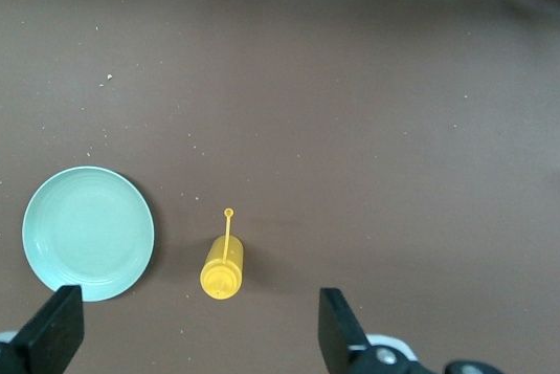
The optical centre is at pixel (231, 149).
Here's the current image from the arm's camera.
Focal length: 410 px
Query: how far is the yellow bottle from the camera along each axis (x right, y down, z forward)? give three numbers in centimetres.
Result: (-1.2, 14.5, 45.6)
